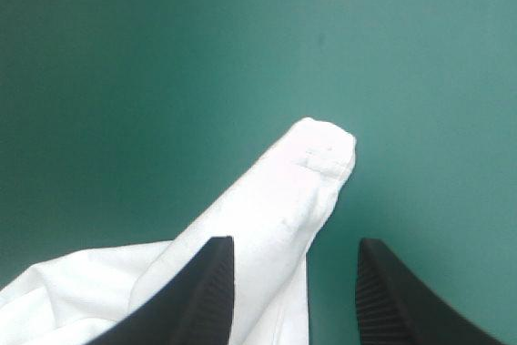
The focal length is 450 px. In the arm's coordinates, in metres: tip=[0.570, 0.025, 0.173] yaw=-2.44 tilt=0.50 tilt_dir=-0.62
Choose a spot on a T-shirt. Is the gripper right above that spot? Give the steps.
T-shirt: at (291, 182)
Going straight down, the gripper lands at: (317, 244)
Gap right in the picture ≈ -0.012 m
Gap up in the picture ≈ 0.028 m
Picture right, in the arm's axes = (cos(yaw), sin(yaw)) = (cos(-2.44), sin(-2.44)) = (-0.764, -0.645)
Picture up, in the arm's axes = (-sin(yaw), cos(yaw)) = (0.645, -0.764)
Move = gap right · picture right + gap up · picture up = -0.012 · (-0.764, -0.645) + 0.028 · (0.645, -0.764) = (0.027, -0.014) m
New position = tip + move = (0.570, 0.025) + (0.027, -0.014) = (0.597, 0.011) m
Length of the move = √(0.027² + (-0.014)²) = 0.030 m
Lined up (within 0.02 m)? 0.030 ≥ 0.02, so no
